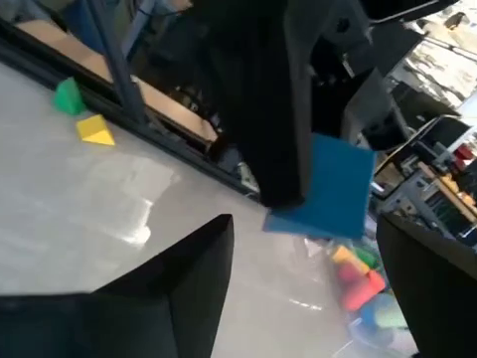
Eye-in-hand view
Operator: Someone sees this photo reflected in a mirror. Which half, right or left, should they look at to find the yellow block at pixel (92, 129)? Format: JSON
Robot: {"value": "right"}
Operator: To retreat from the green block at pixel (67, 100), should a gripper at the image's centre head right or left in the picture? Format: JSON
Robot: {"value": "right"}
